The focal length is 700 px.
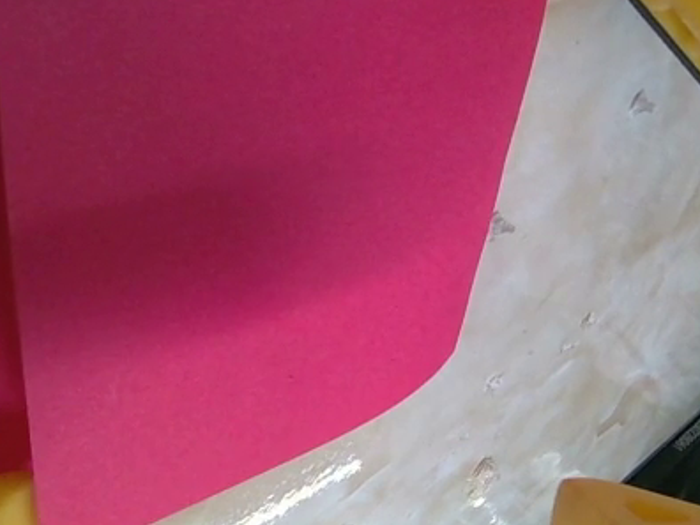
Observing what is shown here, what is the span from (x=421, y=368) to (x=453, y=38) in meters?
0.072

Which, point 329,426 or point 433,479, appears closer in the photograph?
point 329,426

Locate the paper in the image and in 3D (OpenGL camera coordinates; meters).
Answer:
(260,144), at (-0.012, 0.016, -0.092)

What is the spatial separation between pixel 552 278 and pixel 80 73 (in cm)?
13.8

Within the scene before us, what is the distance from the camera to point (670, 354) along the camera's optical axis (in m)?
0.304

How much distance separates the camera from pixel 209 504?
0.403 ft

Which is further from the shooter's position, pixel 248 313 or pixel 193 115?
pixel 248 313

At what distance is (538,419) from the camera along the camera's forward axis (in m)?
0.224

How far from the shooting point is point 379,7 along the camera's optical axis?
96mm

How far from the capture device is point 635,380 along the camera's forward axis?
0.285 metres

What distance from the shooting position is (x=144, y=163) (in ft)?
0.267

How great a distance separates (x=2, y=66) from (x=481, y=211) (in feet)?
0.315

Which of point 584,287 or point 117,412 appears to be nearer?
point 117,412

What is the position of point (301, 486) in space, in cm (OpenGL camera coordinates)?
(-1.0, -4.6, -14.2)

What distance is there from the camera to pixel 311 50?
9.1cm

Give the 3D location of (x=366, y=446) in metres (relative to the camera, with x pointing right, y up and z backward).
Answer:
(0.004, -0.040, -0.153)

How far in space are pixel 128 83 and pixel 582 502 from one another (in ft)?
0.241

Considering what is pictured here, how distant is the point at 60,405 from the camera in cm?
8.8
